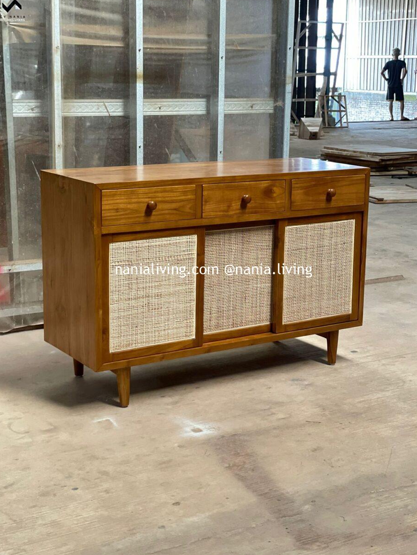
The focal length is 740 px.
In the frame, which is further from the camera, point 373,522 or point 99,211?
point 99,211

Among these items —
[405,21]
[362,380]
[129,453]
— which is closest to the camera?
[129,453]

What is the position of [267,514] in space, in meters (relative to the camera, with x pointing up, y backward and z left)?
(-0.70, -2.18, -0.18)

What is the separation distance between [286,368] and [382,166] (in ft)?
21.1

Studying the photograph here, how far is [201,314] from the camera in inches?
117

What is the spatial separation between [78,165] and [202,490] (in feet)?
6.92

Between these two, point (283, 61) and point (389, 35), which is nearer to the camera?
point (283, 61)

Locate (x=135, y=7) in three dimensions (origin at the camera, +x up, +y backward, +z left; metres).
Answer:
(1.36, -3.69, 0.37)

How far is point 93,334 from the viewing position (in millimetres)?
2740

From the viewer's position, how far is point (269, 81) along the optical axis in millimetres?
4143

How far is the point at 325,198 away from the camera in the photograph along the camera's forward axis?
3130 mm

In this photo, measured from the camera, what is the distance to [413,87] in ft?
72.9

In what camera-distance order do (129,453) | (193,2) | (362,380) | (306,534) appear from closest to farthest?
(306,534) < (129,453) < (362,380) < (193,2)

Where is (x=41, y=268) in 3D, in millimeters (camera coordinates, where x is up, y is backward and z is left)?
(48, -3911, 886)

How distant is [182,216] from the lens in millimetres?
2815

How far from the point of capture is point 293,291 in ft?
10.4

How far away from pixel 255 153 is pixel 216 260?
143 centimetres

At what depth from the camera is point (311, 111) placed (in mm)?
16947

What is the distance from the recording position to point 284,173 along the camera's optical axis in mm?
3009

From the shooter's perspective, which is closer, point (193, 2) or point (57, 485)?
point (57, 485)

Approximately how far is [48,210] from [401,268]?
293cm

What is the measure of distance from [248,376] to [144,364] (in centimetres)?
52

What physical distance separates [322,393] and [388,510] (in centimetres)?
90
